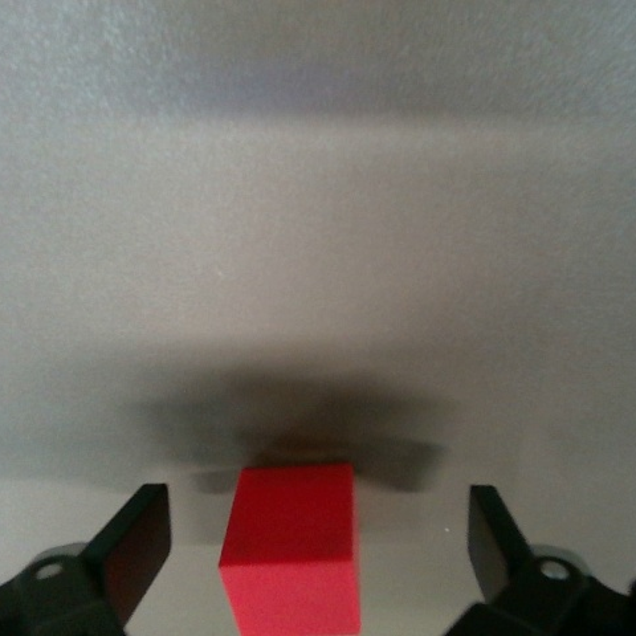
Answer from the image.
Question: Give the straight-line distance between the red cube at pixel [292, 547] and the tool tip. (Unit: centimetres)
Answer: 3.9 cm from the fingertips.

